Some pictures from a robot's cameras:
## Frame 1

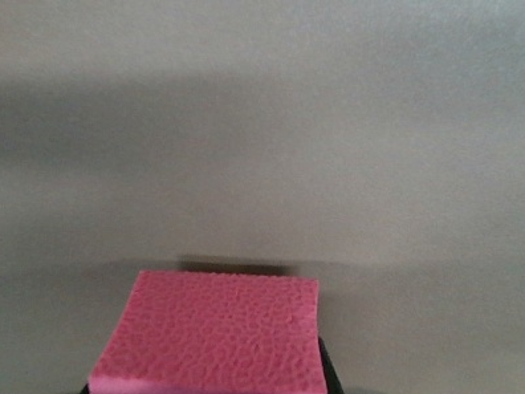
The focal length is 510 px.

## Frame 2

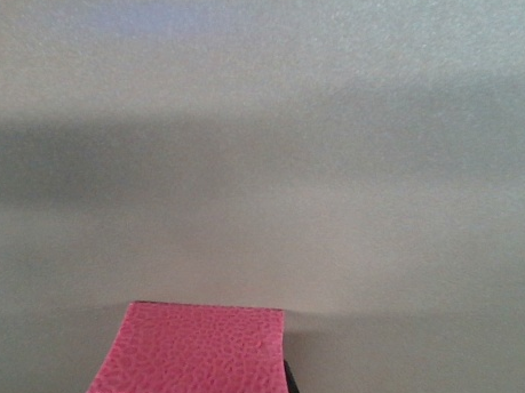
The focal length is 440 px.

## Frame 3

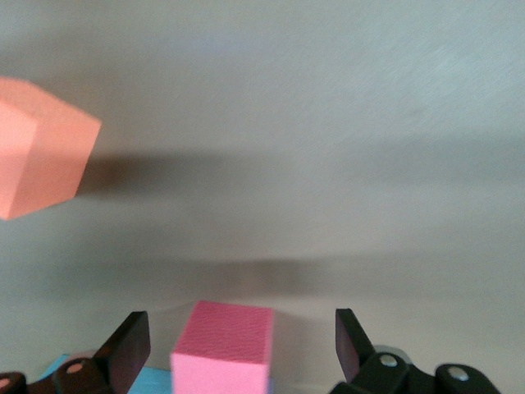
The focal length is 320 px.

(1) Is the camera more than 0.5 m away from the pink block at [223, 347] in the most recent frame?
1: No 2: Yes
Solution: 1
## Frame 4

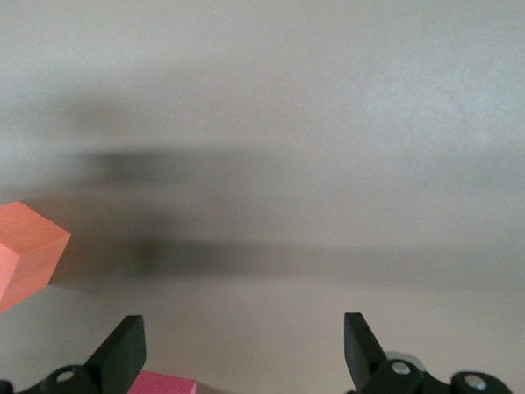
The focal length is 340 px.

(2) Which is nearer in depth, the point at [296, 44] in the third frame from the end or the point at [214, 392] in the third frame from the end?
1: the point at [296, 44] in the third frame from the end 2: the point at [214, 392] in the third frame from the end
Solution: 2
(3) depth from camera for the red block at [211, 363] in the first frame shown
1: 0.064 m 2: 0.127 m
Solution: 2
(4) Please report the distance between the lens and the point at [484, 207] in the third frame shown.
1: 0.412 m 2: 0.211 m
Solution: 2
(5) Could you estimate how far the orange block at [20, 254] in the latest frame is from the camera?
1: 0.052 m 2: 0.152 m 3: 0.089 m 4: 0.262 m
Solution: 4
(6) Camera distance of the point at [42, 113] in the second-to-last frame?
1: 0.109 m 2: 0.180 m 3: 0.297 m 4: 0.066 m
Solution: 2
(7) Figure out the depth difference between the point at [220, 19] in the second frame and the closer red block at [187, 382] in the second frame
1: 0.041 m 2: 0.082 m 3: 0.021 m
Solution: 3
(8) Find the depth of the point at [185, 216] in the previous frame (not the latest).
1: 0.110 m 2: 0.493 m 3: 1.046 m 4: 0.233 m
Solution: 4
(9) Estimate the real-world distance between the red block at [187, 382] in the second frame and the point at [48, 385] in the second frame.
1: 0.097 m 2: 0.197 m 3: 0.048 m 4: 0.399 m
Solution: 1
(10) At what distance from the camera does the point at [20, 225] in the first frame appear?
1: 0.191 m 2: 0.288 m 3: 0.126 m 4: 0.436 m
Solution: 1
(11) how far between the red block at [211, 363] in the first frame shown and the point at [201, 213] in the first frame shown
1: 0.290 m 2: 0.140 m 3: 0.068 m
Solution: 3
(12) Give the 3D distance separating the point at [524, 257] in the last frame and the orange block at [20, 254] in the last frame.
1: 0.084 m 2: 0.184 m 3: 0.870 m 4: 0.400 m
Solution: 4
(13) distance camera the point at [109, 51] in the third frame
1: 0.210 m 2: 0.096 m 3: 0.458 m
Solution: 1
